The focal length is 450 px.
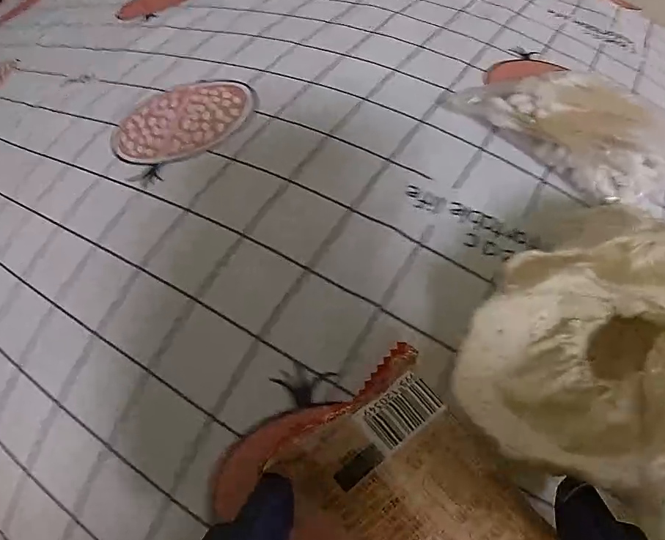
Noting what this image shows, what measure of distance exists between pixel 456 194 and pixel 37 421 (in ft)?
0.587

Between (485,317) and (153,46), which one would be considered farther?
(153,46)

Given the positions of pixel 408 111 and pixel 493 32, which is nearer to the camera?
pixel 408 111

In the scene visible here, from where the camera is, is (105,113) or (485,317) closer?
(485,317)

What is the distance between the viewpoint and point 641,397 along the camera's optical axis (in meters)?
0.088

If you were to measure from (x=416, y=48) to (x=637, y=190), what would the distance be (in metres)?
0.134

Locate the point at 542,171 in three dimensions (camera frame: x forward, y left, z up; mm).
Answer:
(173, -85, 45)

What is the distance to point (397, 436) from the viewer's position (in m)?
0.102

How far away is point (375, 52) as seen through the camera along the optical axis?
0.718 feet

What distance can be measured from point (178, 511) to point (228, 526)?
1.88 inches

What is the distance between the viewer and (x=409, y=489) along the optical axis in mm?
95

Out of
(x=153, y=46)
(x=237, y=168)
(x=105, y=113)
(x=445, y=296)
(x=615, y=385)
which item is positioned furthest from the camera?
(x=153, y=46)

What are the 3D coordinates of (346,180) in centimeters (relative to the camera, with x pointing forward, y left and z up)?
(17.3, -0.5, 3.5)

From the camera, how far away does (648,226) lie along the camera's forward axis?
0.103 metres

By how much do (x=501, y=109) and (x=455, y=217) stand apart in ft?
0.175

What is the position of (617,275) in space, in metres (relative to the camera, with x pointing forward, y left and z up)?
(0.099, -0.071, 0.001)

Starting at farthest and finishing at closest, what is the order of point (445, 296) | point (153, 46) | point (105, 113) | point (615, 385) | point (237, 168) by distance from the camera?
point (153, 46) → point (105, 113) → point (237, 168) → point (445, 296) → point (615, 385)

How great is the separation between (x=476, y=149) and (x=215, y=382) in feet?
0.446

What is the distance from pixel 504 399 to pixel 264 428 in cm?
7.0

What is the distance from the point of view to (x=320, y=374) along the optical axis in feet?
0.445

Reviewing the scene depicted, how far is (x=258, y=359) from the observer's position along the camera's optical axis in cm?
13.9

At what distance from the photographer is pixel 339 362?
0.450ft

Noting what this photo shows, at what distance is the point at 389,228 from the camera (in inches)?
6.32
